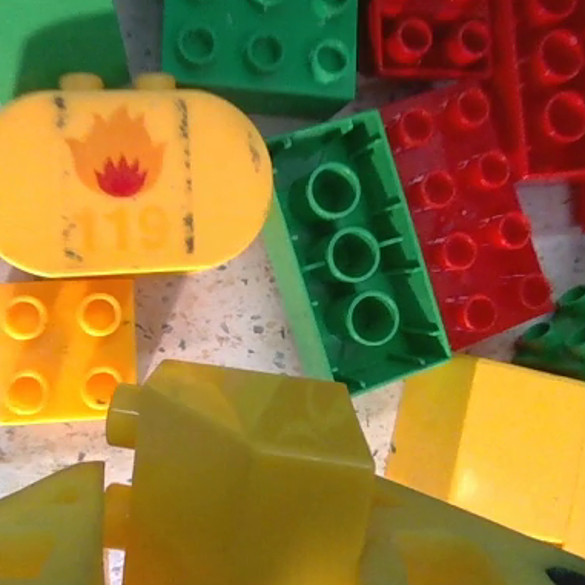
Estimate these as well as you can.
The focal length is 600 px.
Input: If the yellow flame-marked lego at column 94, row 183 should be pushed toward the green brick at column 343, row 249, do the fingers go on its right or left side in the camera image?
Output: left
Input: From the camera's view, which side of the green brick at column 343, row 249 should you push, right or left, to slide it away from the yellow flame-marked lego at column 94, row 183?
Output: left
